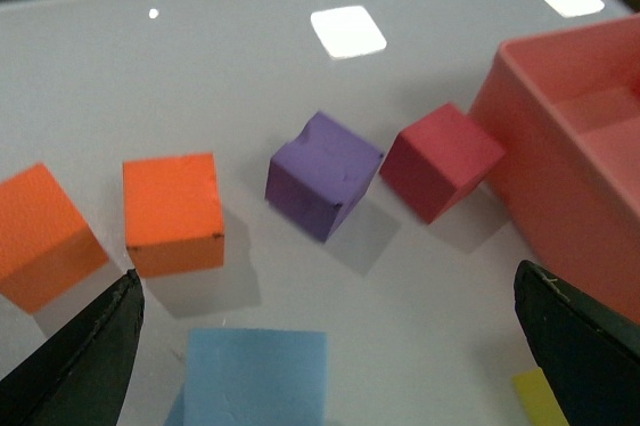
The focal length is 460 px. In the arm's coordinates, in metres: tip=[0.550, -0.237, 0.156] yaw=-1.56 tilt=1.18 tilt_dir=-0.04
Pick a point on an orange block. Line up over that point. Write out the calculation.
Orange block: pixel (174, 214)
Where the gripper would land: (262, 378)
Error right in the picture: about -0.051 m
Error up in the picture: about 0.104 m
Picture right, in the arm's axes = (cos(yaw), sin(yaw)) = (cos(-1.56), sin(-1.56)) = (0.011, -1.000)
Picture up, in the arm's axes = (-sin(yaw), cos(yaw)) = (1.000, 0.011)
Move = error right * picture right + error up * picture up = -0.051 * (0.011, -1.000) + 0.104 * (1.000, 0.011) = (0.103, 0.052) m
New position = tip + move = (0.550, -0.237) + (0.103, 0.052) = (0.653, -0.185) m
Length of the move = sqrt(0.103^2 + 0.052^2) = 0.115 m
Already lined up (within 0.02 m)? 0.115 >= 0.02, so no
